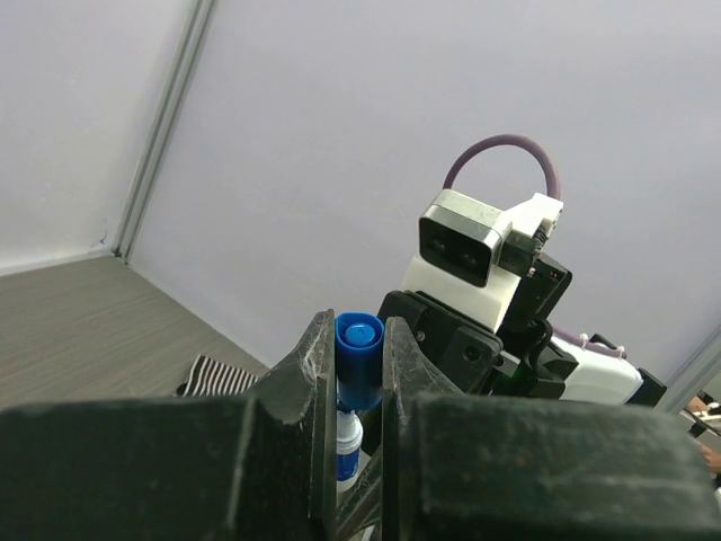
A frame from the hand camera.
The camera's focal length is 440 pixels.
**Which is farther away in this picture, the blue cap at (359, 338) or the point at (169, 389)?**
The point at (169, 389)

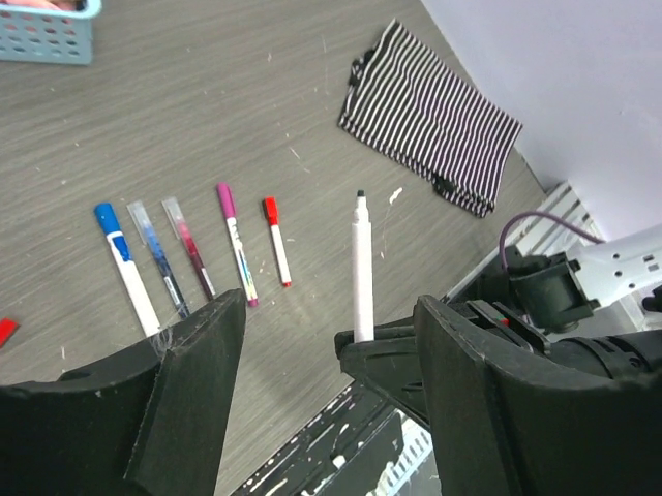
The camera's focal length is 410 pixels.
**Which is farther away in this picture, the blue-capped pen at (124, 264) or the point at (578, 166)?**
The point at (578, 166)

